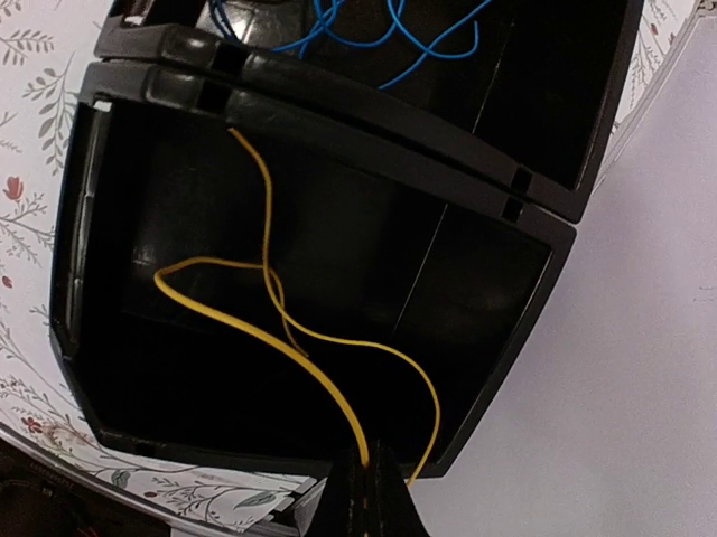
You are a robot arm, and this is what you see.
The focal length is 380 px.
**Question:** The black bin seen at column 336, row 129 — depth? I need it in centimeters. Use a full sentence.
**Answer:** The black bin seen at column 336, row 129 lies at roughly 8.7 cm from the camera.

**Question:** Tell me the distance from the viewpoint to pixel column 281, row 191. I need it in centimeters. Use a full sentence.
**Answer:** Pixel column 281, row 191 appears at a camera distance of 16.4 cm.

**Question:** What depth would a depth sensor at the camera report for pixel column 114, row 469? I need it in centimeters. Use a full sentence.
**Answer:** Along the camera's viewing axis, pixel column 114, row 469 is 19.3 cm out.

**Question:** Need the closer of pixel column 559, row 142 and pixel column 660, row 109 to the camera. Use a full sentence.
**Answer:** Of pixel column 559, row 142 and pixel column 660, row 109, nearest the camera position is pixel column 559, row 142.

**Question:** Pixel column 668, row 352 or pixel column 208, row 451: which one is nearer the camera? Use a full sentence.
**Answer:** Between pixel column 208, row 451 and pixel column 668, row 352, the nearer to the camera turns out to be pixel column 208, row 451.

